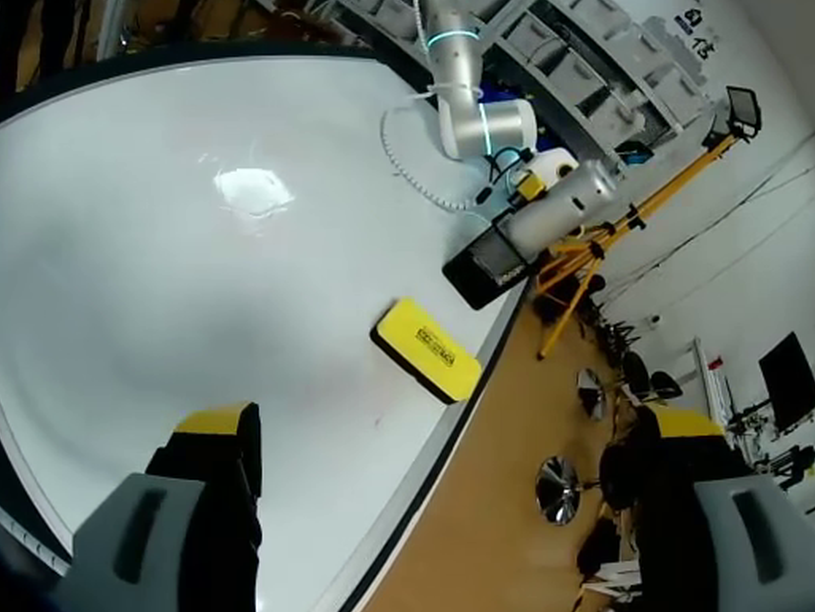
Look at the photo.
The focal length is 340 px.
Find the depth of the yellow eraser at [405, 333]. A rough figure will do. Answer: The yellow eraser at [405, 333] lies at roughly 12in from the camera.
What's the real length of the yellow eraser at [405, 333], longest dimension? A rough figure will do. Answer: Along its longest axis, the yellow eraser at [405, 333] measures 4in.
